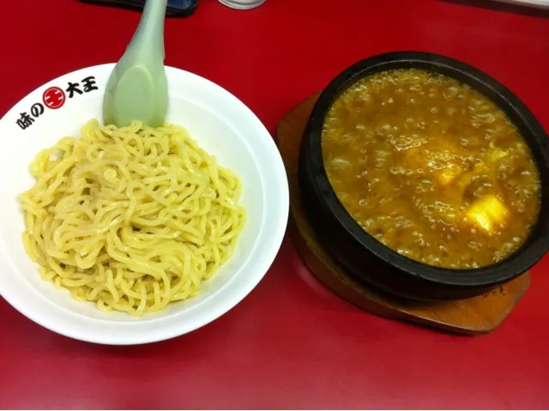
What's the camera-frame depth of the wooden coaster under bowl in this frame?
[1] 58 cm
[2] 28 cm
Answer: 1
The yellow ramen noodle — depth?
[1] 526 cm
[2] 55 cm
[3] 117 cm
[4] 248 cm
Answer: 2
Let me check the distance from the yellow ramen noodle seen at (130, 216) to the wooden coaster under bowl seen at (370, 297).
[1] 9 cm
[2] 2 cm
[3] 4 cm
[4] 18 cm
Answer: 4
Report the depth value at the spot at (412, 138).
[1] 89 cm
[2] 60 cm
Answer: 2
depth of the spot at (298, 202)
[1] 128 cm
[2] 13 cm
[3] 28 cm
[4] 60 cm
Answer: 4
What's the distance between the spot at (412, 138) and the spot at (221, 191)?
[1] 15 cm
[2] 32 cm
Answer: 1
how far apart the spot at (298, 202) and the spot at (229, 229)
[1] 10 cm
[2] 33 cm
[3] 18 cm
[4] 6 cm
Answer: 4
